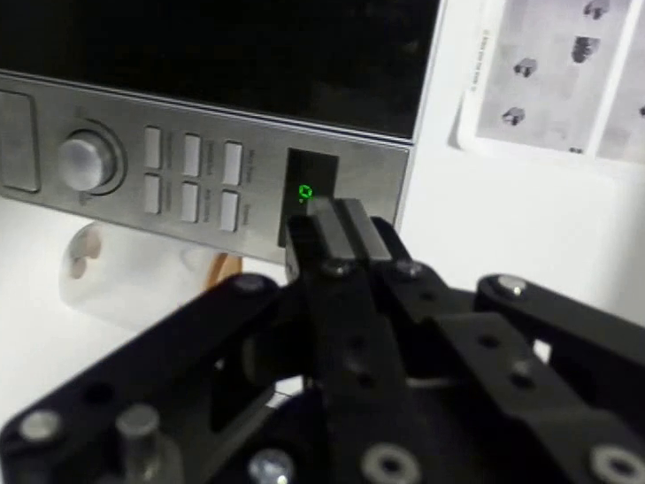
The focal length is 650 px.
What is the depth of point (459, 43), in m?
0.667
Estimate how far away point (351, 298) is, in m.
0.115
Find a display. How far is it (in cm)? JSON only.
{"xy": [312, 166], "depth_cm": 29.5}
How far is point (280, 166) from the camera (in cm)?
30.1
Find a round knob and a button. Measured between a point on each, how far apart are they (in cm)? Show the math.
Round knob: pixel (88, 159), depth ≈ 33.0 cm
Button: pixel (190, 188), depth ≈ 32.2 cm
Offset in the image plane ≈ 5.4 cm
Depth offset = 33.0 - 32.2 = 0.8 cm
Straight-line distance = sqrt(offset in the image plane^2 + depth offset^2) = sqrt(5.4^2 + 0.8^2) = 5.5 cm
